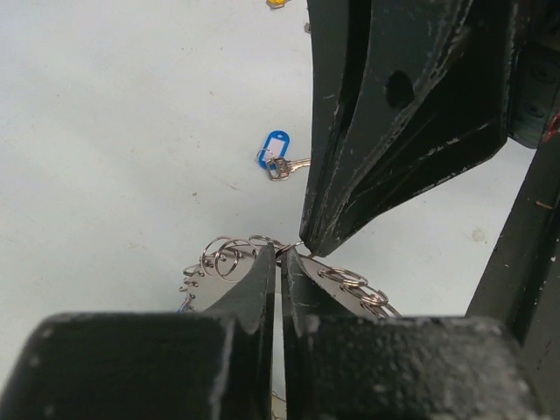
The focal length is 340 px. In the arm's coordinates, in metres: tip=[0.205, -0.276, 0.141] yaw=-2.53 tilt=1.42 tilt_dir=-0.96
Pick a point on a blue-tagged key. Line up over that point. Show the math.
Blue-tagged key: pixel (276, 143)
Going straight down, the gripper lands at: (283, 324)
Error right in the picture ≈ -0.006 m
Error up in the picture ≈ 0.176 m
Picture right, in the arm's axes = (cos(yaw), sin(yaw)) = (cos(-2.53), sin(-2.53)) = (-0.819, -0.574)
Picture up, in the arm's axes = (-sin(yaw), cos(yaw)) = (0.574, -0.819)
Move = error right * picture right + error up * picture up = -0.006 * (-0.819, -0.574) + 0.176 * (0.574, -0.819) = (0.106, -0.141) m
Target = tip + move = (0.205, -0.276) + (0.106, -0.141) = (0.311, -0.417) m
Distance to move = sqrt(0.106^2 + (-0.141)^2) = 0.176 m
Lined up already (within 0.02 m)? 0.176 >= 0.02, so no
